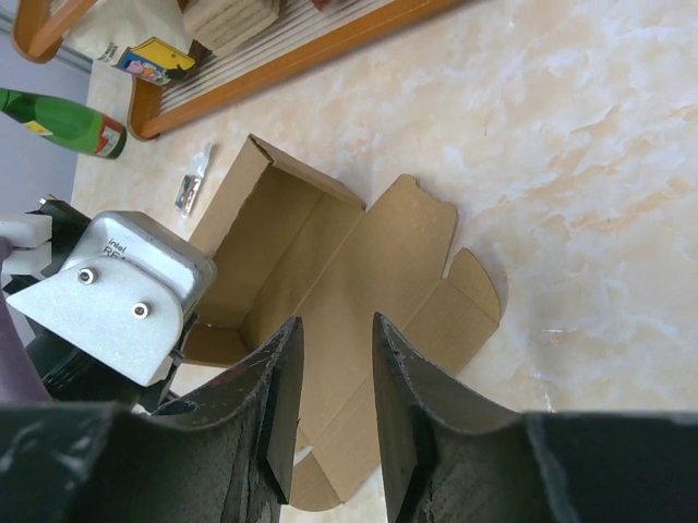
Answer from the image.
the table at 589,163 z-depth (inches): 10
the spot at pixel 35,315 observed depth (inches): 5
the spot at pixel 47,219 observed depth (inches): 5
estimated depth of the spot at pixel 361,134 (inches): 14
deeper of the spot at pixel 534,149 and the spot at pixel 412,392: spot at pixel 534,149
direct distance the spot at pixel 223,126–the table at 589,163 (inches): 16
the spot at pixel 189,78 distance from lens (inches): 22
